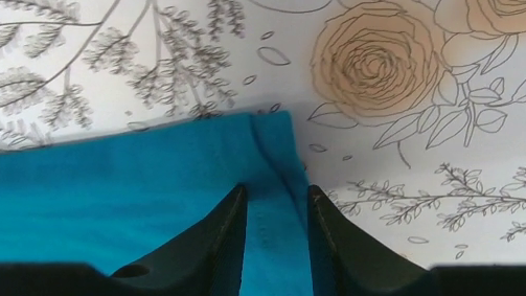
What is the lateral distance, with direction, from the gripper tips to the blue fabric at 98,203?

left 2.8 in

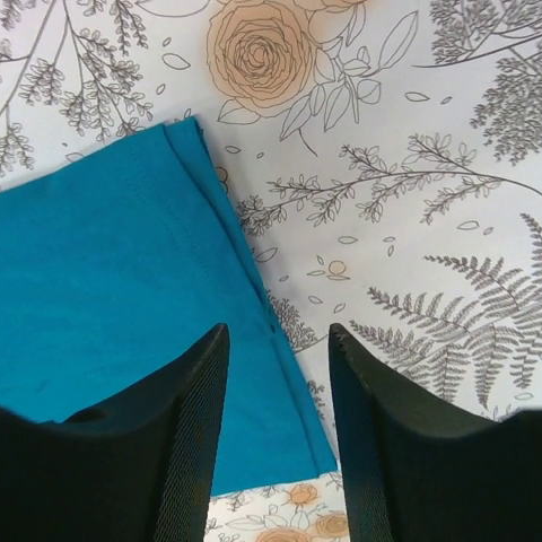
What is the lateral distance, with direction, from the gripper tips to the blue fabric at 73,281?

left 3.7 in

